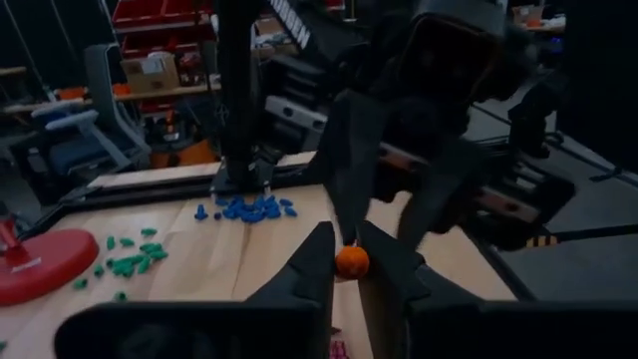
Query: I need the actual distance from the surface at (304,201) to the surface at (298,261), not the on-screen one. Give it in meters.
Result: 0.54
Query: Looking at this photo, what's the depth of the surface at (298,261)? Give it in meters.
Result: 0.07
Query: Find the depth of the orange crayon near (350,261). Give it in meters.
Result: 0.08
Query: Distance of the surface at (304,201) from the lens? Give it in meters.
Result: 0.61
